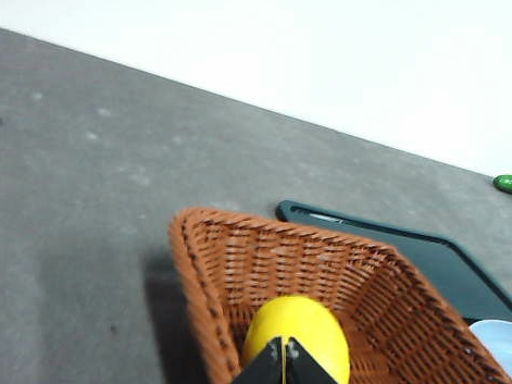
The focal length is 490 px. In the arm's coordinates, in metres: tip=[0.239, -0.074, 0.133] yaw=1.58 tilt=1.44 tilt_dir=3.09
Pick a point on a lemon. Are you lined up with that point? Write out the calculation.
Lemon: pixel (291, 316)
Going straight down, the gripper lands: below the image
Offset right in the image ≈ 0.030 m
Offset up in the image ≈ 0.111 m
Image right, in the arm's axes = (cos(yaw), sin(yaw)) = (cos(1.58), sin(1.58)) = (-0.009, 1.000)
Image up, in the arm's axes = (-sin(yaw), cos(yaw)) = (-1.000, -0.009)
Move = offset right * image right + offset up * image up = 0.030 * (-0.009, 1.000) + 0.111 * (-1.000, -0.009) = (-0.111, 0.029) m
Target = tip + move = (0.239, -0.074) + (-0.111, 0.029) = (0.128, -0.045) m
Length of the move = sqrt((-0.111)^2 + 0.029^2) = 0.115 m
Lined up (within 0.02 m)? 0.115 >= 0.02, so no
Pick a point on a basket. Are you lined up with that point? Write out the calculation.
Basket: pixel (424, 373)
Going straight down, the gripper lands: below the image
Offset right in the image ≈ 0.142 m
Offset up in the image ≈ 0.150 m
Image right, in the arm's axes = (cos(yaw), sin(yaw)) = (cos(1.58), sin(1.58)) = (-0.009, 1.000)
Image up, in the arm's axes = (-sin(yaw), cos(yaw)) = (-1.000, -0.009)
Move = offset right * image right + offset up * image up = 0.142 * (-0.009, 1.000) + 0.150 * (-1.000, -0.009) = (-0.151, 0.141) m
Target = tip + move = (0.239, -0.074) + (-0.151, 0.141) = (0.088, 0.067) m
Length of the move = sqrt((-0.151)^2 + 0.141^2) = 0.207 m
Lined up (within 0.02 m)? 0.207 >= 0.02, so no
